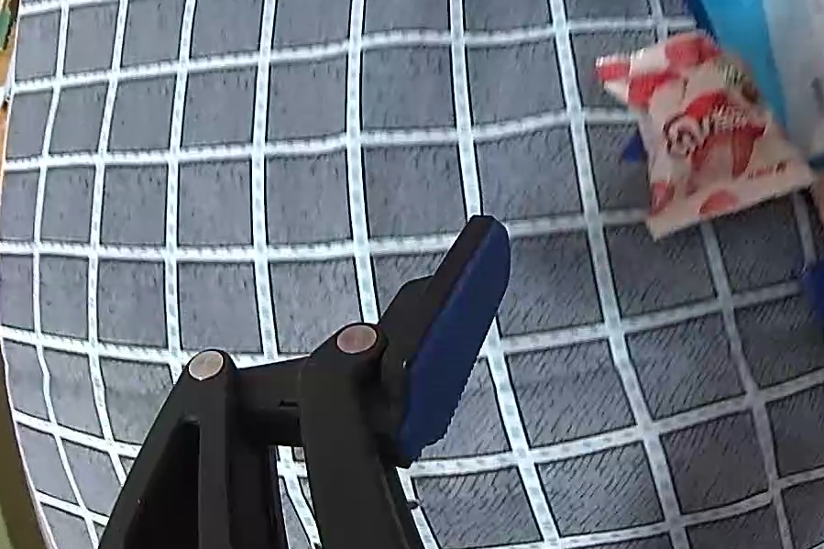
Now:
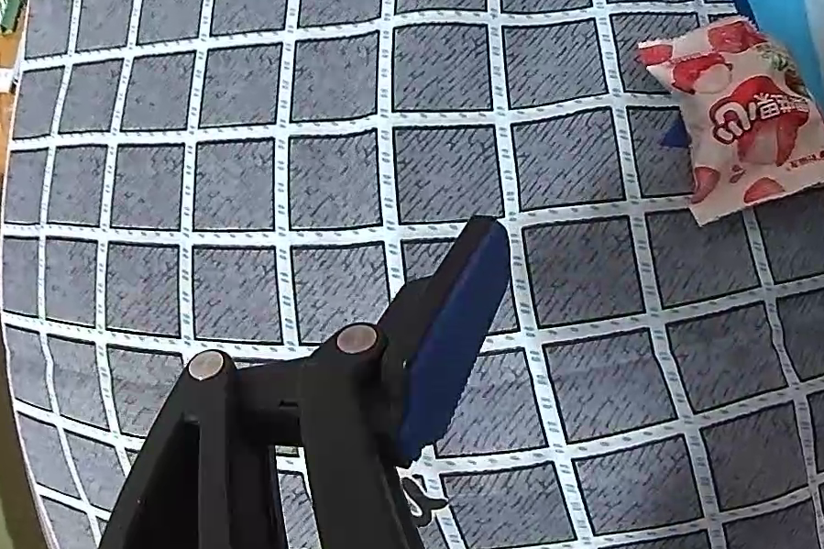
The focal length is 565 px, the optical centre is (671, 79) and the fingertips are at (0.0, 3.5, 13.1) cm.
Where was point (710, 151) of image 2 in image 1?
[665, 166]
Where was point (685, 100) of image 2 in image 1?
[641, 115]
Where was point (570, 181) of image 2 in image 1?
[530, 195]
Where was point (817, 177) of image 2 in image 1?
[774, 189]
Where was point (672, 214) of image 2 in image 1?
[629, 227]
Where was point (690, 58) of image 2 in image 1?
[646, 74]
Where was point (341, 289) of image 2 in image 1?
[316, 301]
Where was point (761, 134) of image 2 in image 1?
[715, 148]
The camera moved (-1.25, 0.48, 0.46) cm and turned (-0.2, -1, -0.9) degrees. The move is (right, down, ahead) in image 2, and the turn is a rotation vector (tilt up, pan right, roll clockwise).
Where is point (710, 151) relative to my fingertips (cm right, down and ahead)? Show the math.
Match in image 1: (665, 166)
Lens distortion: small
Without the rotation = (665, 166) rotated by (0.2, 1, 0.9) degrees = (674, 164)
Shift in x = 674 - 710 = -36 px
Pixels from centre = 674 - 671 = 3 px
Depth = (focal length * move right - pixels from centre * move ahead) / shift = (565 * (-1.25) - 3 * 0.46) / (-36) = (-706.25 - 1.38) / (-36) = -707.63 / (-36) = 19.7 cm
Right of the camera = (x - centre x) * depth / focal length = (710 - 671) * 19.7 / 565 = 1.4 cm
Down from the camera = (y - centre y) * depth / focal length = (151 - 79) * 19.7 / 565 = 2.5 cm
Offset = (right, down, depth) - fingertips = (1.4, 2.5, 19.7) - (0.0, 3.5, 13.1) = (1.4, -1.0, 6.6) cm
Is that point where the fingertips would close? no
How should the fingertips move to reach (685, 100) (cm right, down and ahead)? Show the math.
Match in image 1: (641, 115)
Lens distortion: small
Without the rotation = (641, 115) rotated by (0.2, 1, 0.9) degrees = (650, 113)
Shift in x = 650 - 685 = -35 px
Pixels from centre = 650 - 671 = -21 px
Depth = (focal length * move right - pixels from centre * move ahead) / shift = (565 * (-1.25) - (-21) * 0.46) / (-35) = (-706.25 - (-9.66)) / (-35) = -696.59 / (-35) = 19.9 cm
Right of the camera = (x - centre x) * depth / focal length = (685 - 671) * 19.9 / 565 = 0.5 cm
Down from the camera = (y - centre y) * depth / focal length = (100 - 79) * 19.9 / 565 = 0.7 cm
Offset = (right, down, depth) - fingertips = (0.5, 0.7, 19.9) - (0.0, 3.5, 13.1) = (0.5, -2.8, 6.8) cm
Is that point where the fingertips would close? no
